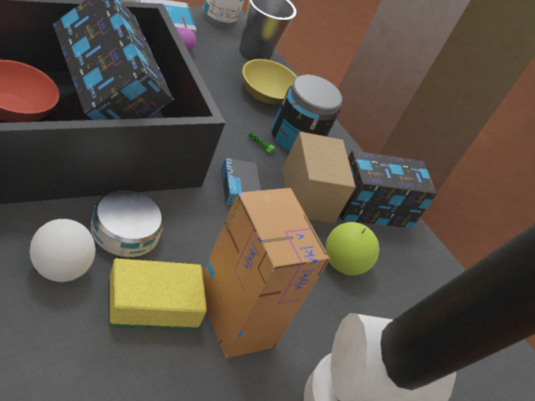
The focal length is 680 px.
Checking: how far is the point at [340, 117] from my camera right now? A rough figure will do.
Roughly 86 inches.
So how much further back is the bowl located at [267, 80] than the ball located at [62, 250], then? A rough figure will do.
Roughly 17 inches.
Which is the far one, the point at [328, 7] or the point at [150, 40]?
The point at [328, 7].
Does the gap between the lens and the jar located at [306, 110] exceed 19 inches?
Yes.
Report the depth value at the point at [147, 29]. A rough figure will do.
Roughly 40 inches.
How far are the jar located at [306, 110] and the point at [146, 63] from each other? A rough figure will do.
Roughly 10 inches.
